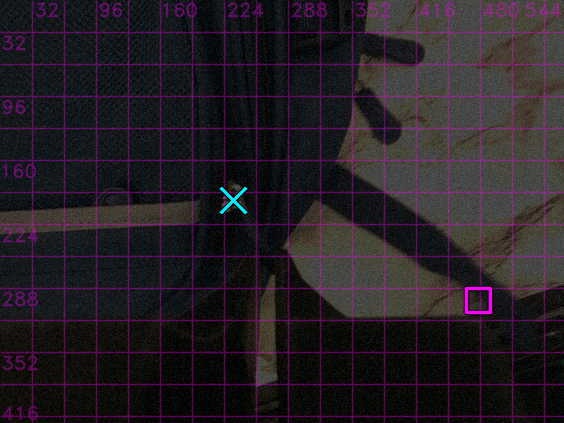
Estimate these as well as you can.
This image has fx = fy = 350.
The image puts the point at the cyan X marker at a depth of 5.7 inches.
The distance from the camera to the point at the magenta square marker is 7.8 inches.
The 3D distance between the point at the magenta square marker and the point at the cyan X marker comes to 6.1 inches.
